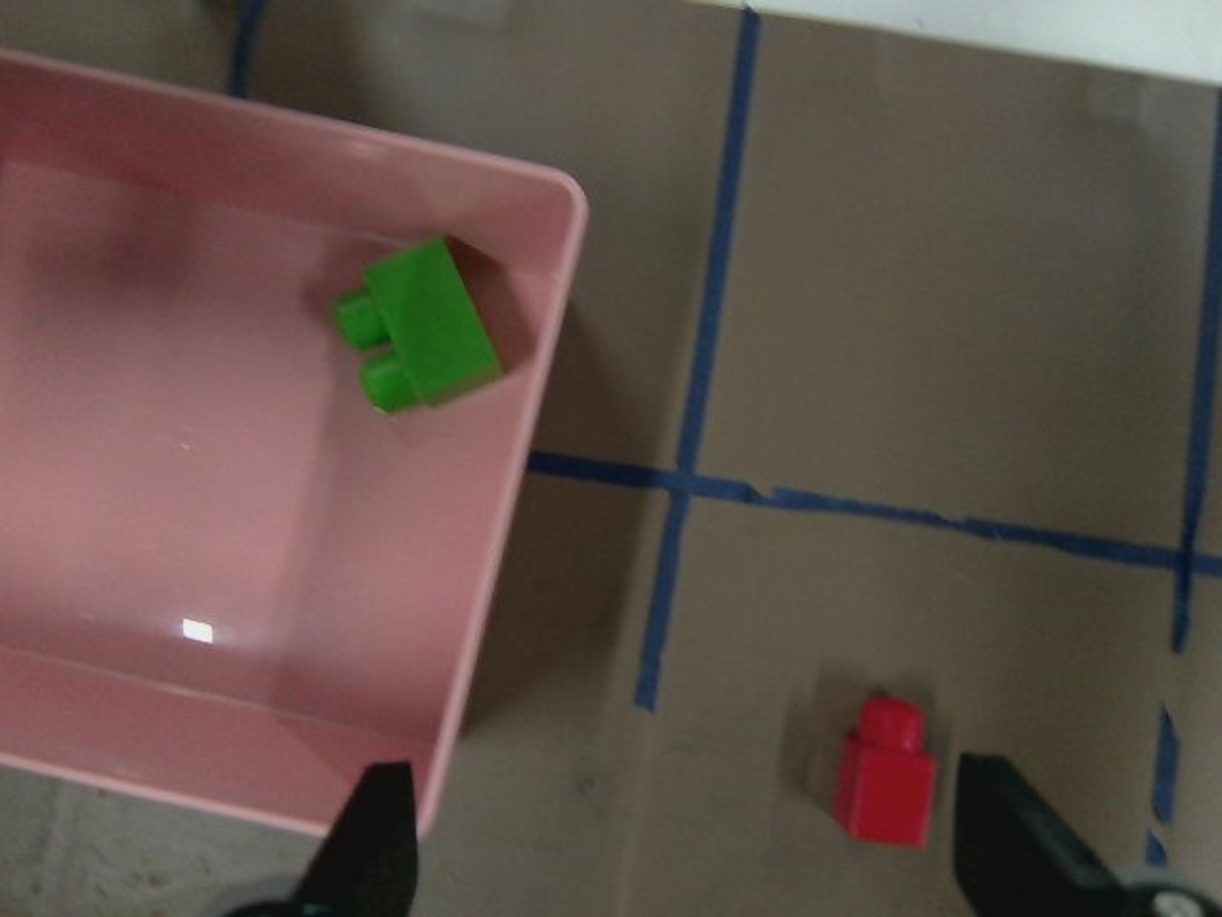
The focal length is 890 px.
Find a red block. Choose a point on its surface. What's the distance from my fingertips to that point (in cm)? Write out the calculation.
Where the fingertips would meet: pixel (680, 778), depth ≈ 16.0 cm
Red block: pixel (884, 770), depth ≈ 37.6 cm
Forward = object depth - fingertip depth = 37.6 - 16.0 = 21.6 cm
Right of the fingertips ≈ 10.2 cm
Down from the fingertips ≈ 7.5 cm
Straight-line distance = √(forward² + right² + down²) = √(21.6² + 10.2² + 7.5²) = 25.0 cm
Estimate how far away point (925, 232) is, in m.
0.414
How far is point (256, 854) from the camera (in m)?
0.387
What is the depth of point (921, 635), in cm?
40.0
